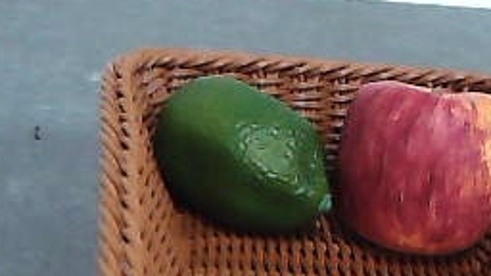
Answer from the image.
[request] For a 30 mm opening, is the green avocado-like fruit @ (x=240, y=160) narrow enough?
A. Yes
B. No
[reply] B
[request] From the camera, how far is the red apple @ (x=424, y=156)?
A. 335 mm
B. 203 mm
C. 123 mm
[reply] A
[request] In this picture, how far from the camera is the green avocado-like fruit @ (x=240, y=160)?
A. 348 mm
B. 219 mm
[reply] A
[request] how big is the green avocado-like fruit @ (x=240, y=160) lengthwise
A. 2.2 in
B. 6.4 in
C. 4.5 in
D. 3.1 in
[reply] D
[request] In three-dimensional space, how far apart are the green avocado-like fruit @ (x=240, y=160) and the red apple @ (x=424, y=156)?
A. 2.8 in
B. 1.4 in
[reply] A
